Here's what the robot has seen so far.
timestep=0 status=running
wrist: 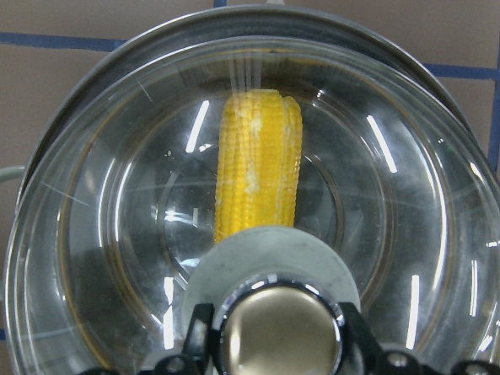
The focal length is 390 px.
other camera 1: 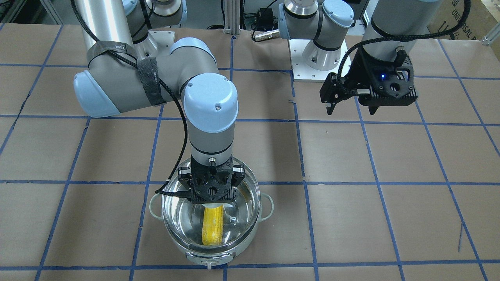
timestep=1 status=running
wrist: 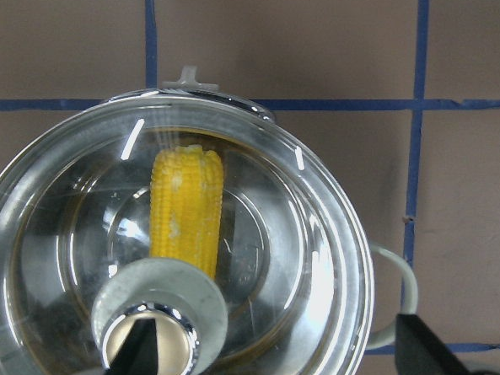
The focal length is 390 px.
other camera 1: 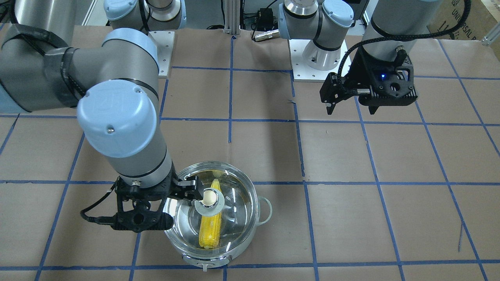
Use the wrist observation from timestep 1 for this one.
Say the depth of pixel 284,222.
Roughly 30.8 cm from the viewpoint.
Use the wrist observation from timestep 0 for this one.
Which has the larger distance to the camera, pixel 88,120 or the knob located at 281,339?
Pixel 88,120 sits farther back.
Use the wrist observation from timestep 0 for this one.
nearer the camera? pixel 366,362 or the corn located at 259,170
That's pixel 366,362.
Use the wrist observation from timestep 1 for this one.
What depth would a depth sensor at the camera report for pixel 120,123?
It's 24.6 cm away.
